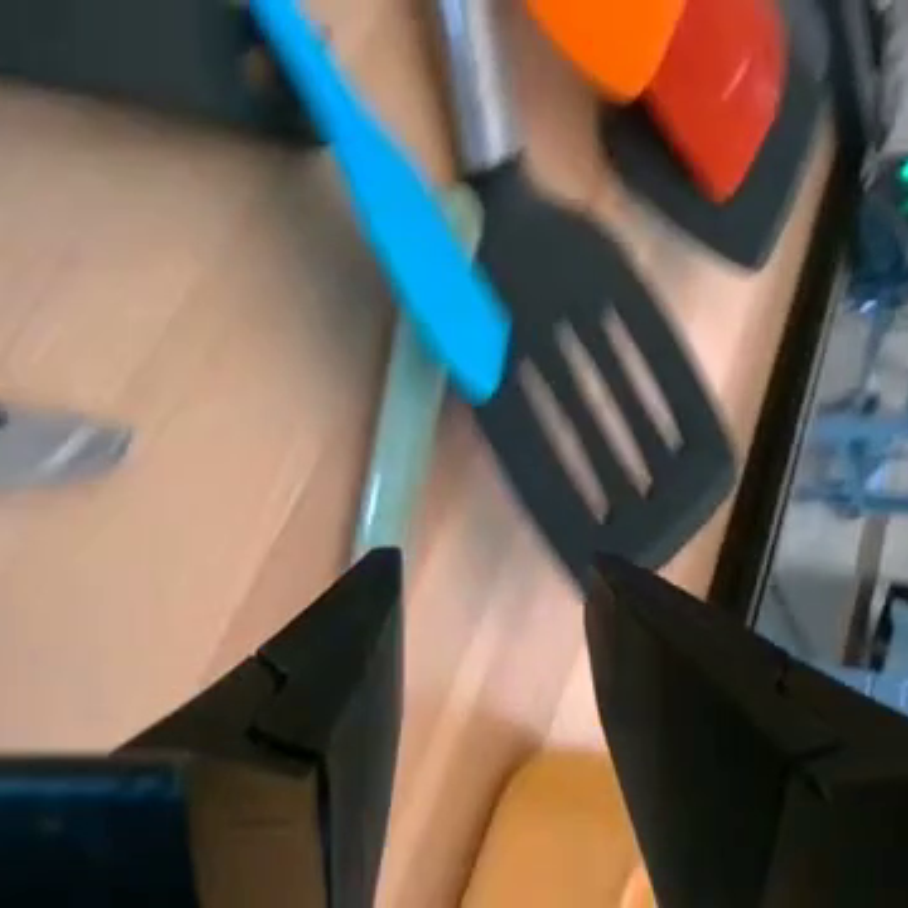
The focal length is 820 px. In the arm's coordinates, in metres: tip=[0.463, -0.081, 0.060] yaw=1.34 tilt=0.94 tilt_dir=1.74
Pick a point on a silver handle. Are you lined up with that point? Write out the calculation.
Silver handle: at (485, 124)
Where the gripper would land if it went straight down: (175, 539)
Gap right in the picture ≈ 0.082 m
Gap up in the picture ≈ 0.097 m
Picture right, in the arm's axes = (cos(yaw), sin(yaw)) = (cos(1.34), sin(1.34)) = (0.229, 0.973)
Picture up, in the arm's axes = (-sin(yaw), cos(yaw)) = (-0.973, 0.229)
Move = gap right × picture right + gap up × picture up = 0.082 × (0.229, 0.973) + 0.097 × (-0.973, 0.229) = (-0.076, 0.102) m
New position = tip + move = (0.463, -0.081) + (-0.076, 0.102) = (0.387, 0.021) m
Length of the move = √((-0.076)² + 0.102²) = 0.127 m
Lined up (within 0.02 m)? 0.127 ≥ 0.02, so no
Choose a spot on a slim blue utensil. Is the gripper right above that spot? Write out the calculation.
Slim blue utensil: at (450, 303)
Where the gripper would land if it went straight down: (175, 539)
Gap right in the picture ≈ 0.059 m
Gap up in the picture ≈ 0.049 m
Picture right, in the arm's axes = (cos(yaw), sin(yaw)) = (cos(1.34), sin(1.34)) = (0.229, 0.973)
Picture up, in the arm's axes = (-sin(yaw), cos(yaw)) = (-0.973, 0.229)
Move = gap right × picture right + gap up × picture up = 0.059 × (0.229, 0.973) + 0.049 × (-0.973, 0.229) = (-0.034, 0.069) m
New position = tip + move = (0.463, -0.081) + (-0.034, 0.069) = (0.429, -0.012) m
Length of the move = √((-0.034)² + 0.069²) = 0.077 m
Lined up (within 0.02 m)? 0.077 ≥ 0.02, so no
